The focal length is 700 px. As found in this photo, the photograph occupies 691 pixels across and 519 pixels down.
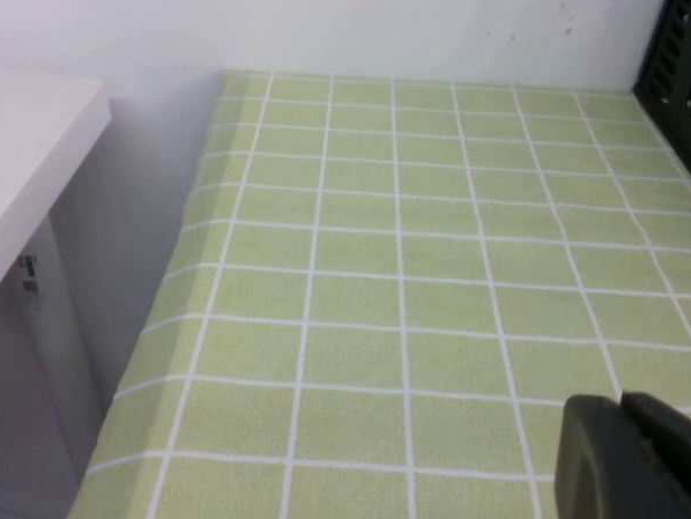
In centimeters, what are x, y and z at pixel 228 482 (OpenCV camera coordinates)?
(-4.5, 8.6, 27.0)

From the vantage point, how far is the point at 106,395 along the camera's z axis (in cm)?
84.0

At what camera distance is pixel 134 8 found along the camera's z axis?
0.559 metres

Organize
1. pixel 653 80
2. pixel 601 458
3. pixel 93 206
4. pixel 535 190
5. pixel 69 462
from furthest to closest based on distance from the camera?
1. pixel 69 462
2. pixel 93 206
3. pixel 653 80
4. pixel 535 190
5. pixel 601 458

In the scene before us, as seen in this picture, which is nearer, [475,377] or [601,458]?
[601,458]

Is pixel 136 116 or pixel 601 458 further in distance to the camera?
pixel 136 116

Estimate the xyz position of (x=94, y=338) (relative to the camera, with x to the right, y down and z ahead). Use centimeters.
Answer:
(-27.8, 8.7, 78.4)

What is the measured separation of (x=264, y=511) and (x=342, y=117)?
0.343m

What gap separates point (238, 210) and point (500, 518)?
0.239 metres

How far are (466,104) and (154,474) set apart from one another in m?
0.398

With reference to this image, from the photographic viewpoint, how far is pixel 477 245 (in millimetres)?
409

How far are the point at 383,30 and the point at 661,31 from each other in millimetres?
217

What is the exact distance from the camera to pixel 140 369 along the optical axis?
321mm

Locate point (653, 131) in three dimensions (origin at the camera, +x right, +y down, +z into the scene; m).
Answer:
(0.235, -0.098, 0.541)

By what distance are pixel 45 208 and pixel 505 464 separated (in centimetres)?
34.2

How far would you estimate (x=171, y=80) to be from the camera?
596mm

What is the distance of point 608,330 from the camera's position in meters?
0.355

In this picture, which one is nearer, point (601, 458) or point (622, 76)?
point (601, 458)

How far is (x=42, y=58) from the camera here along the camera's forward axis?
584 mm

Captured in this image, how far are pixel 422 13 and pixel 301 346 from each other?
1.123ft

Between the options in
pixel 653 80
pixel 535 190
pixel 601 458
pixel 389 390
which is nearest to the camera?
pixel 601 458

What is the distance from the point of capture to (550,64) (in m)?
0.590

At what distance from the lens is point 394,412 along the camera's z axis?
0.992ft
